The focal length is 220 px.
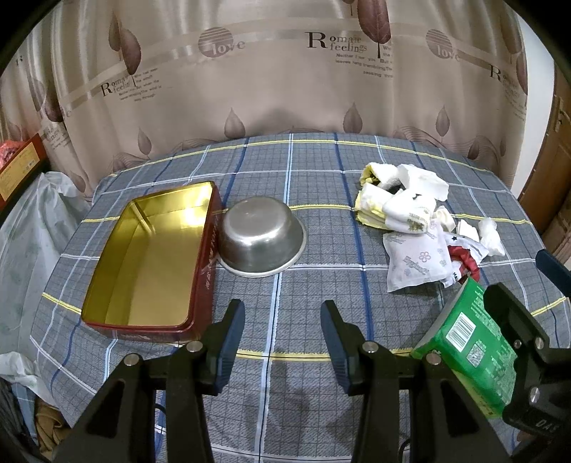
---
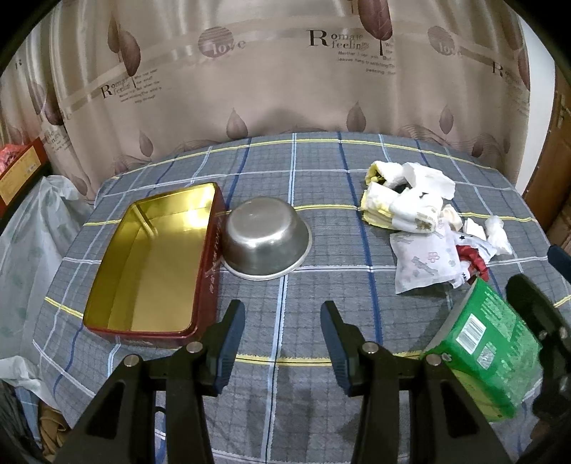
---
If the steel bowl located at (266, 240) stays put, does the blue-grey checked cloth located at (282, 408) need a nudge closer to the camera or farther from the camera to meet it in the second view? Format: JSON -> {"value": "farther"}
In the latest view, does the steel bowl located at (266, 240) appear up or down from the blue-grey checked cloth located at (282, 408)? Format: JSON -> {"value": "up"}
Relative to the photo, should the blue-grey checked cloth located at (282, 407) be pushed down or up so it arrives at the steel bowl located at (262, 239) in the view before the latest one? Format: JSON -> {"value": "up"}
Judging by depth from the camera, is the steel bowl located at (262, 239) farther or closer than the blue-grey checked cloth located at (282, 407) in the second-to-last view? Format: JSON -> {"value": "farther"}
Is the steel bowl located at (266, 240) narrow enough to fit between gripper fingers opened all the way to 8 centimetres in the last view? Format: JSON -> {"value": false}
